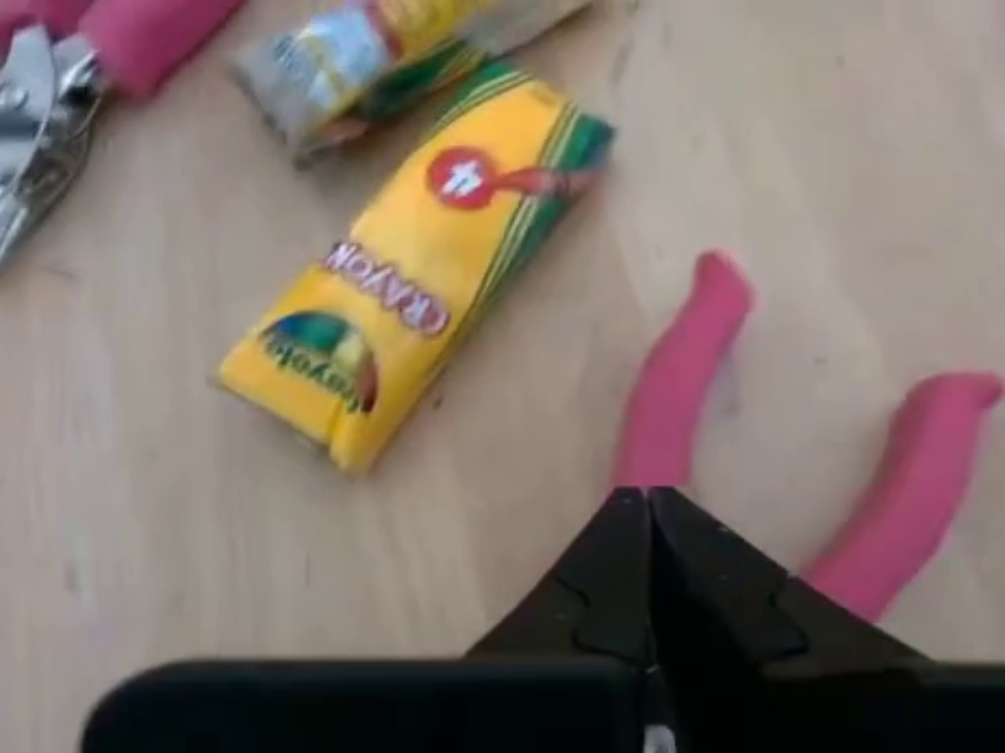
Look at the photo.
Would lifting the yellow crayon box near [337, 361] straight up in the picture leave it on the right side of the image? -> no
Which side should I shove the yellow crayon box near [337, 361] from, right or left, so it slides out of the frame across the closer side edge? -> right
